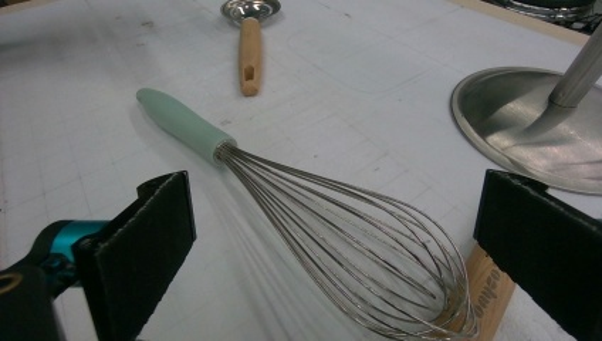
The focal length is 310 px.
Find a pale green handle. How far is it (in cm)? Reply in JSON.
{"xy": [173, 117], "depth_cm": 23.6}
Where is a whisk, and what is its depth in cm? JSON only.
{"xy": [375, 252], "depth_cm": 17.3}
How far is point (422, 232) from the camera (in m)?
0.182
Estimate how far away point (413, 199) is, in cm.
19.7
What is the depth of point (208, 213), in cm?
19.7
